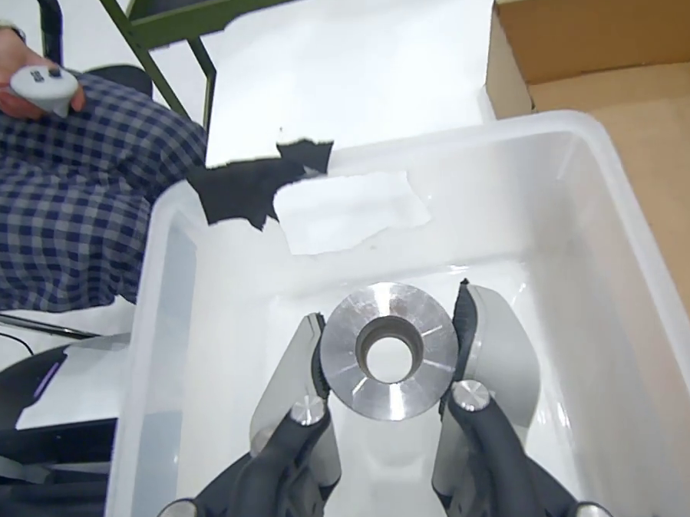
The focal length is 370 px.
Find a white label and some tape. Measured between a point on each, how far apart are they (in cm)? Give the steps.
White label: at (351, 211), depth ≈ 18.3 cm
Tape: at (242, 189), depth ≈ 16.5 cm
Offset across the image ≈ 4.7 cm
Depth offset = 18.3 - 16.5 = 1.8 cm
Distance = √(offset across the image² + depth offset²) = √(4.7² + 1.8²) = 5.0 cm
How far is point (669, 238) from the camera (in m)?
0.225
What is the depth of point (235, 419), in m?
0.219
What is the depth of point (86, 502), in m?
0.492
